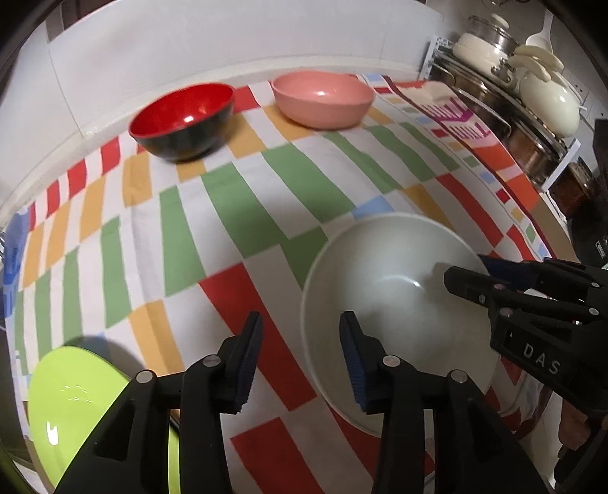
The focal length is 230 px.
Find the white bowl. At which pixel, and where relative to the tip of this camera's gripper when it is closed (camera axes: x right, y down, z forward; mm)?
[395, 304], offset (68, -2, 26)

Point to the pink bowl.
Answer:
(323, 99)

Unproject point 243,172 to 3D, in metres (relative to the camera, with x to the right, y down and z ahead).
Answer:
(-0.057, -0.085, 0.216)

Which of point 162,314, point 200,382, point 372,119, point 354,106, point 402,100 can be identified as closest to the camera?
point 200,382

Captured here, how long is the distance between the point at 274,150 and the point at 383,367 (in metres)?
0.233

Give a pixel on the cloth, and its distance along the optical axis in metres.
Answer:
(243, 213), 0.193 metres

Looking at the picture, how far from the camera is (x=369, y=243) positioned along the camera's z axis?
0.465ft

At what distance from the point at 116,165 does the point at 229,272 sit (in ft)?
0.817

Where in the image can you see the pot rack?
(513, 99)

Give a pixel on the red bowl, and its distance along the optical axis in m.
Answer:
(182, 120), 0.221 m

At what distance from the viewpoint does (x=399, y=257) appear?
15.2 centimetres

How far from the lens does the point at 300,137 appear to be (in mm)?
248

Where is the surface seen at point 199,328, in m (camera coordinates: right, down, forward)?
(-0.070, 0.048, 0.146)

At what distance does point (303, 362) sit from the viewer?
0.142 metres

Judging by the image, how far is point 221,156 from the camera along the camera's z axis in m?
0.227

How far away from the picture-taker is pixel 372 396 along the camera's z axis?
64mm

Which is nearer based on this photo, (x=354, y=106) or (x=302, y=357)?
(x=302, y=357)

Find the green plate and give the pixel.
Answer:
[76, 410]

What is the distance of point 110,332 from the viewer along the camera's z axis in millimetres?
134

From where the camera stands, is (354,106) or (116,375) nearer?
(116,375)

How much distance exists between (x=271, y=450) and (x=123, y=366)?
122mm

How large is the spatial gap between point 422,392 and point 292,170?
8.32 inches

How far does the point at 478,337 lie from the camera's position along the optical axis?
0.399 feet
